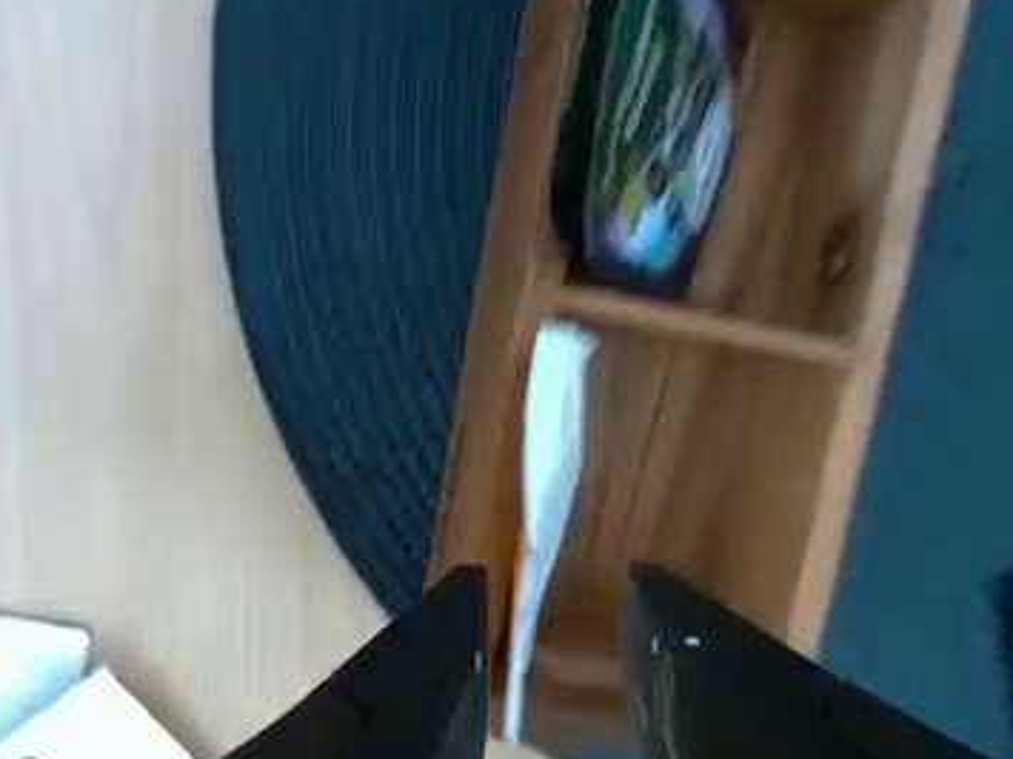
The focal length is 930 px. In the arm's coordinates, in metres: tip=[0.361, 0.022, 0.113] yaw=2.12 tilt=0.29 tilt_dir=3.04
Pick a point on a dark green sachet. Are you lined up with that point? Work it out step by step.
Dark green sachet: at (654, 95)
Going straight down, the gripper lands at: (433, 464)
Gap right in the picture ≈ 0.037 m
Gap up in the picture ≈ 0.077 m
Picture right, in the arm's axes = (cos(yaw), sin(yaw)) = (cos(2.12), sin(2.12)) = (-0.522, 0.853)
Picture up, in the arm's axes = (-sin(yaw), cos(yaw)) = (-0.853, -0.522)
Move = gap right × picture right + gap up × picture up = 0.037 × (-0.522, 0.853) + 0.077 × (-0.853, -0.522) = (-0.085, -0.009) m
Target = tip + move = (0.361, 0.022) + (-0.085, -0.009) = (0.276, 0.013) m
Distance to move = √((-0.085)² + (-0.009)²) = 0.085 m
Lined up (within 0.02 m)? 0.085 ≥ 0.02, so no
